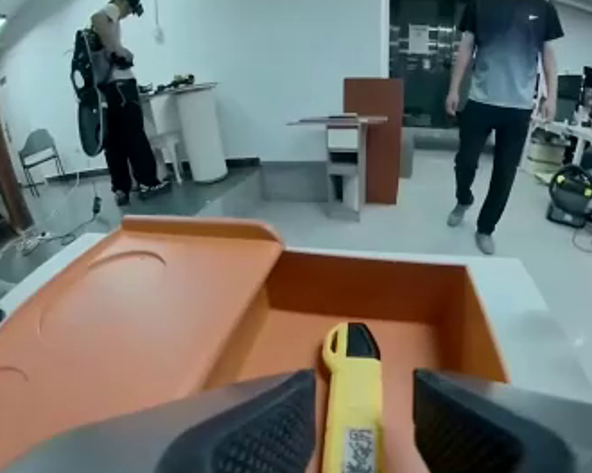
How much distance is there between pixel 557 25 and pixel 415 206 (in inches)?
64.89

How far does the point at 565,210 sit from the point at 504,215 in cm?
52.2

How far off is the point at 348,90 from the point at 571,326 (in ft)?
6.957

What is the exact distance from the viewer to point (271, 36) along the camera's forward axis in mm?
1920

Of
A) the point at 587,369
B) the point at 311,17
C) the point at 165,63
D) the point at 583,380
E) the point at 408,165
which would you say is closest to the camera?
the point at 583,380

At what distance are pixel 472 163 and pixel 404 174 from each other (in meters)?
1.358

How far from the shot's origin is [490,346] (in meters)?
0.105

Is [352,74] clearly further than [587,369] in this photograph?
Yes

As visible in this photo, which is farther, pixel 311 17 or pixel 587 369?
pixel 311 17

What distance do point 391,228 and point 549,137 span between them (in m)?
2.743

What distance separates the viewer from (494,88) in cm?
110.8

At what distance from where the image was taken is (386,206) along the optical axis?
2.187 m

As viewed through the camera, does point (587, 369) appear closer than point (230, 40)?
Yes

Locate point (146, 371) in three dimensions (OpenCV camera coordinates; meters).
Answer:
(-0.064, 0.055, 0.104)

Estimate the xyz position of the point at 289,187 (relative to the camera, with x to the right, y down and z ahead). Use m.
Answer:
(-0.063, -0.444, 2.458)

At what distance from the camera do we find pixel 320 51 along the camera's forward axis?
6.125 feet

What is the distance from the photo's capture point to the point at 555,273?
1146 millimetres

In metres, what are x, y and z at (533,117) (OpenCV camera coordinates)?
(2.825, -1.533, 2.340)

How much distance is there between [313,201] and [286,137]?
0.613 meters

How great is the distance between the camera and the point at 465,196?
1.619 meters

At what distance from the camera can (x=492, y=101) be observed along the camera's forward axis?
3.750 ft

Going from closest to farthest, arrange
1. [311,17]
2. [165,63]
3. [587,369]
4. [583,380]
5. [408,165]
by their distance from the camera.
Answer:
[583,380] < [587,369] < [311,17] < [165,63] < [408,165]

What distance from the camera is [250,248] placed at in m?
0.170
